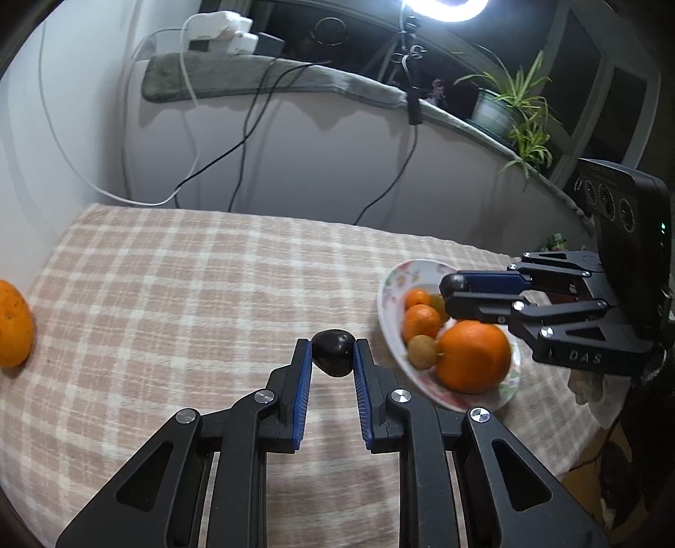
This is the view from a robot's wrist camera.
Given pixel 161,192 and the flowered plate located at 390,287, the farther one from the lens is pixel 161,192.
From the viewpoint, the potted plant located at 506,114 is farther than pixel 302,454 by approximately 0.26 m.
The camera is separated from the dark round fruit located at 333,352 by 0.12 m.
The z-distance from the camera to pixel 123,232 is 0.22 m.
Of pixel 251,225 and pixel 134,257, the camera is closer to pixel 134,257.
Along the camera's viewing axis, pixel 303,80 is 0.30 m out.
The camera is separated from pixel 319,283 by 0.26 m.
